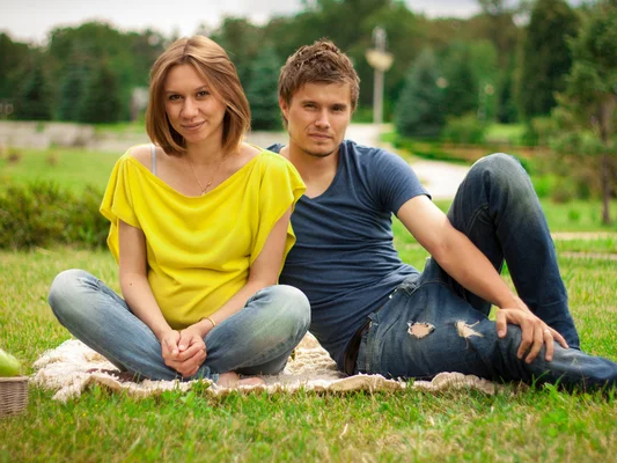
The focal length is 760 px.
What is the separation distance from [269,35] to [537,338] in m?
74.1

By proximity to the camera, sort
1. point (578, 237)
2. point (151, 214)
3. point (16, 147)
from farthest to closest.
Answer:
point (16, 147) → point (578, 237) → point (151, 214)

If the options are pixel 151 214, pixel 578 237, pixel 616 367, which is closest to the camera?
pixel 616 367

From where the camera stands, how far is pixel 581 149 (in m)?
12.6

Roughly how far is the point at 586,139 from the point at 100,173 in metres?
14.9

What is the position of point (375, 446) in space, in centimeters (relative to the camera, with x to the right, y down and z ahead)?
(21, 68, 239)

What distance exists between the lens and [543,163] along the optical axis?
17543 millimetres

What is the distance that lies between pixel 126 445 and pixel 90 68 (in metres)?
41.7

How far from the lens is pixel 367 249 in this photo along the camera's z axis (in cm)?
334

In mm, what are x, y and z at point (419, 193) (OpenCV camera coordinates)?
(467, -158, 3185)

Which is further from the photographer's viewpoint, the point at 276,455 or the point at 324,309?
the point at 324,309

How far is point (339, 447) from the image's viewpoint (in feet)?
7.76

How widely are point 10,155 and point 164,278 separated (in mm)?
23166

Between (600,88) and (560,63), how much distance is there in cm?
2214

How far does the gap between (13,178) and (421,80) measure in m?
26.1

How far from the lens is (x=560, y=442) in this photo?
2281 millimetres

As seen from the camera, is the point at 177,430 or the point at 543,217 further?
the point at 543,217

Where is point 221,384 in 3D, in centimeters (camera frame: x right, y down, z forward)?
(-35, 63, 309)

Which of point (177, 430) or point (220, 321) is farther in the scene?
point (220, 321)

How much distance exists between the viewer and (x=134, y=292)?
3.23 metres

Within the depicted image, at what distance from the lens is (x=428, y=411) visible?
2726mm

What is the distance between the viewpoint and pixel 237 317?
3.04 meters

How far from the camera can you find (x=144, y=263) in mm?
3327
